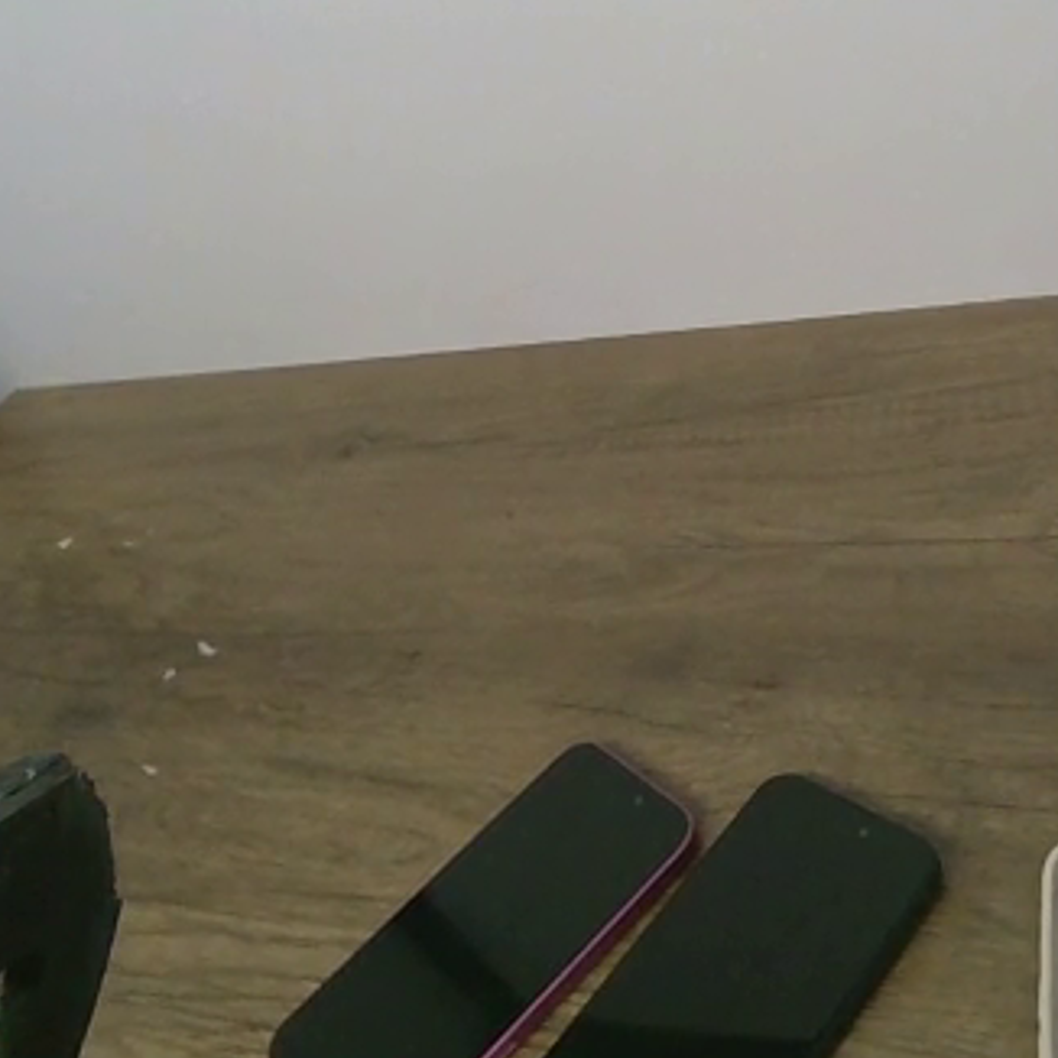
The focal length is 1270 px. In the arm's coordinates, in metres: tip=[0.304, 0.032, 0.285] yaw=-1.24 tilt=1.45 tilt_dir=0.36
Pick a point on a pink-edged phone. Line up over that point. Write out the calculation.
Pink-edged phone: at (491, 946)
Going straight down, the gripper lands: below the image
Gap right in the image ≈ -0.151 m
Gap up in the image ≈ 0.185 m
Image right, in the arm's axes = (cos(yaw), sin(yaw)) = (cos(-1.24), sin(-1.24)) = (0.325, -0.946)
Image up, in the arm's axes = (-sin(yaw), cos(yaw)) = (0.946, 0.325)
Move = gap right × image right + gap up × image up = -0.151 × (0.325, -0.946) + 0.185 × (0.946, 0.325) = (0.126, 0.203) m
New position = tip + move = (0.304, 0.032) + (0.126, 0.203) = (0.430, 0.235) m
Length of the move = √(0.126² + 0.203²) = 0.239 m
Lined up before the move (within 0.02 m)? 0.239 ≥ 0.02, so no
